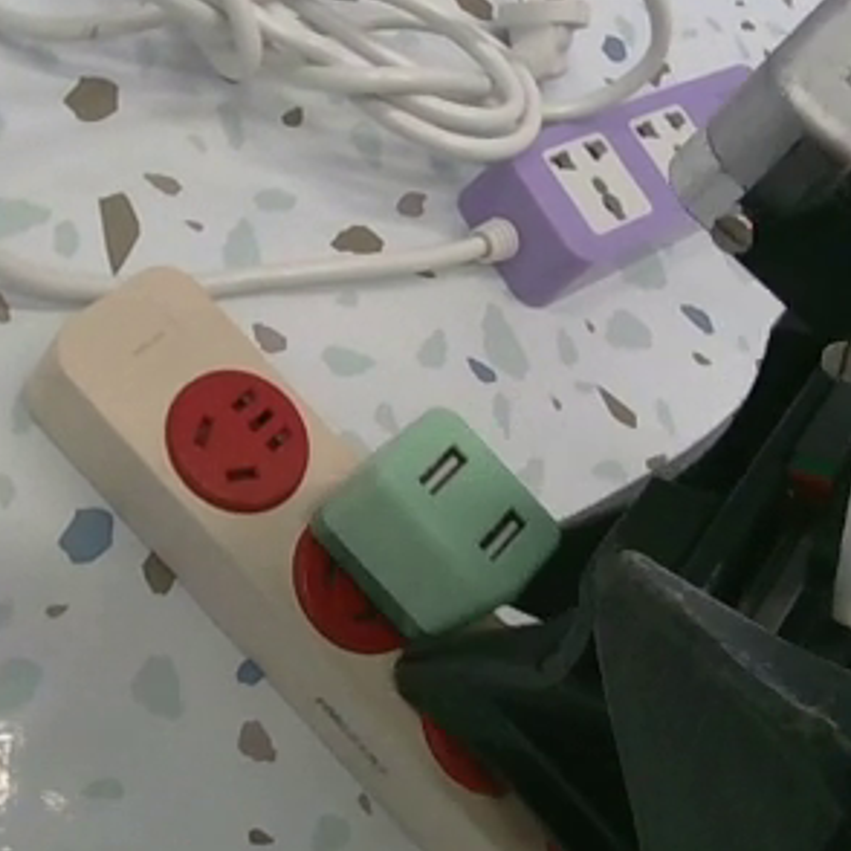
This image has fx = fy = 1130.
**If the only one of the green plug and the purple power strip at (591, 201) left unmoved is the one nearest the lens, is the purple power strip at (591, 201) left unmoved?**
No

**Viewed from the camera, which direction does the green plug move if it trades places with the beige power strip at (108, 383): right or left?**
Left

**If the green plug tows the beige power strip at (108, 383) behind it, which way is the pair heading in the image, right or left?**
Right

**A crop window starts centred on the image; to bring it closer to the purple power strip at (591, 201), should it slide left or right?**
Right

**If a portrait-mode effect kept the foreground crisp and blurred the background, which of the purple power strip at (591, 201) or the green plug would end up sharper?**
The green plug

